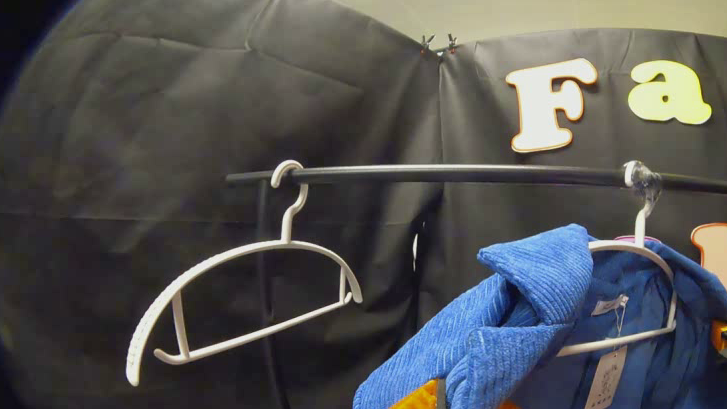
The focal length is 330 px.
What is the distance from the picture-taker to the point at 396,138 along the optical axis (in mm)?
901

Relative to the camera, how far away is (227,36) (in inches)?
22.32

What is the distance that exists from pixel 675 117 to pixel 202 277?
1107 millimetres

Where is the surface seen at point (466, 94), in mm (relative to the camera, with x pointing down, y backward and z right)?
(-447, -1023, 335)

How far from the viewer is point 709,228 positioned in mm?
363

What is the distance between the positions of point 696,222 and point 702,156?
0.202 meters

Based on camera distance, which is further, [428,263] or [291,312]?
[428,263]

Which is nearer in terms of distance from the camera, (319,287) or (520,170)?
(520,170)

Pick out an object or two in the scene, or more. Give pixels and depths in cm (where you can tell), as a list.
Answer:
- empty white hanger (242, 289)
- black rail (462, 175): 26.8 cm
- blue corduroy jacket (532, 320)

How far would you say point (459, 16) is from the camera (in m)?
1.159

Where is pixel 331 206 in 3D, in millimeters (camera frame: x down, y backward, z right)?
(4, -730, -74)

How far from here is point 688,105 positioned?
45.6 cm

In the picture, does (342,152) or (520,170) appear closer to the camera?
(520,170)

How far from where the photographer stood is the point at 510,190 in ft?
2.610

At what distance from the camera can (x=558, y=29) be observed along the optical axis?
2.840 feet

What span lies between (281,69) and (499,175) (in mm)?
611

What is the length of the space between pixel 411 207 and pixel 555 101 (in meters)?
0.550

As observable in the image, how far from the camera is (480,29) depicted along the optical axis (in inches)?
43.43
